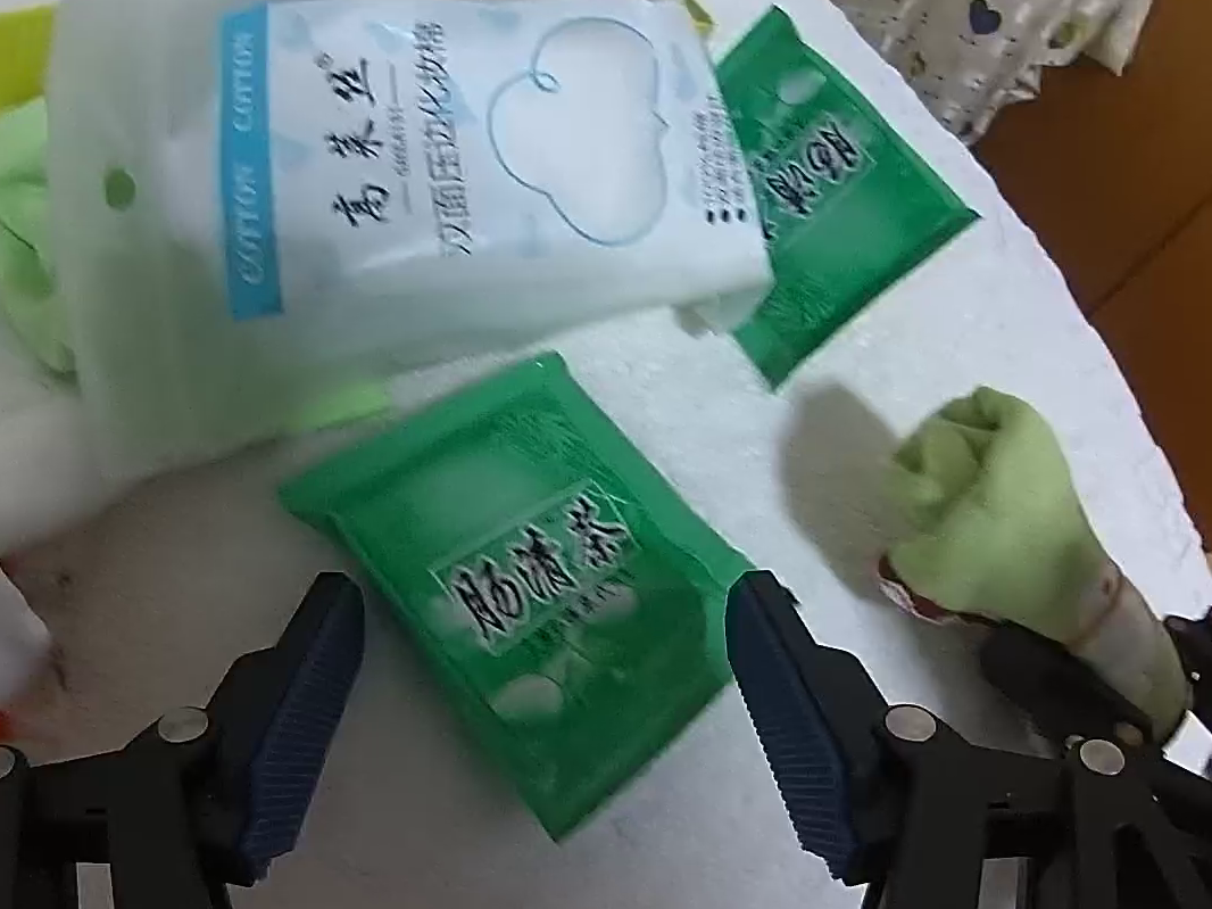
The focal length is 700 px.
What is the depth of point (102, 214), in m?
0.097
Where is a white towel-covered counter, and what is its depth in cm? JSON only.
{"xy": [940, 313], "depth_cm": 23.2}
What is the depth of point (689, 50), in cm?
13.2
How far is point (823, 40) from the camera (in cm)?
34.6
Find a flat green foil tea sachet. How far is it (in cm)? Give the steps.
Position in the image: (531, 584)
Edge pixels: (421, 412), (678, 736)
Apparent size = √((678 − 421)² + (736 − 412)²) = 414 px
Real size ≈ 7.7 cm
Distance = focal length × real size / apparent size = 700 × 7.7 / 414 = 13.0 cm
